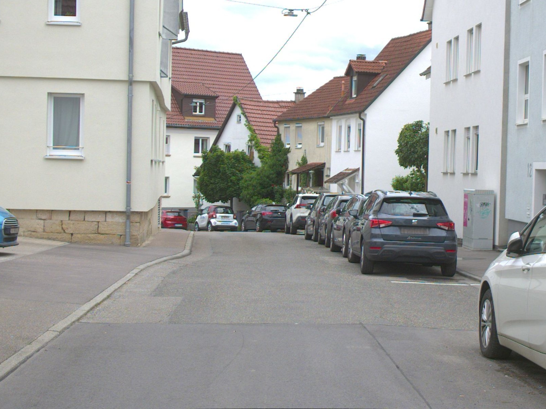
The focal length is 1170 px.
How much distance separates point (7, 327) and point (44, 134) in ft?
50.4

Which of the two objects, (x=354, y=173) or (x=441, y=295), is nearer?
(x=441, y=295)

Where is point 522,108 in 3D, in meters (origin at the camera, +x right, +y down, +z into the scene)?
(5.89, -2.24, 27.52)

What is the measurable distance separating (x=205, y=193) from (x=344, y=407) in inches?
2684

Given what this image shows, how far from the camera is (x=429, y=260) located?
2063 centimetres

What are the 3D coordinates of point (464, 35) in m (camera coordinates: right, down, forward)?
(5.79, -5.06, 35.28)

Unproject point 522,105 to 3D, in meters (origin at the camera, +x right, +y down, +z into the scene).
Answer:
(5.88, -2.33, 27.56)

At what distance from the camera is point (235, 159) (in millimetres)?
71003

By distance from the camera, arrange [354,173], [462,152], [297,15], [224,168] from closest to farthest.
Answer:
[462,152], [297,15], [354,173], [224,168]

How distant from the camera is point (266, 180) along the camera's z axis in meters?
68.1

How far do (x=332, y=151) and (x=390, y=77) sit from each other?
610cm

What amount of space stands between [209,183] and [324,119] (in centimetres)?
1087

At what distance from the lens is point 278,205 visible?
56.8m

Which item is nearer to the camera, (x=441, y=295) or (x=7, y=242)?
(x=441, y=295)

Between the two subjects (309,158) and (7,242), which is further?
(309,158)

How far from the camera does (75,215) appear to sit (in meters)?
26.9

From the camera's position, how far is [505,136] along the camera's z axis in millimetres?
29438

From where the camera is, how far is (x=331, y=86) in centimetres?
7000

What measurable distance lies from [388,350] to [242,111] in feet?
211

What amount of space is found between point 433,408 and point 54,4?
20.2 meters

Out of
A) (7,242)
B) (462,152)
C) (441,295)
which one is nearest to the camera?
(441,295)

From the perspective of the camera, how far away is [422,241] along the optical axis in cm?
2062

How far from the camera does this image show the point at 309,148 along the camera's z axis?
6642 centimetres
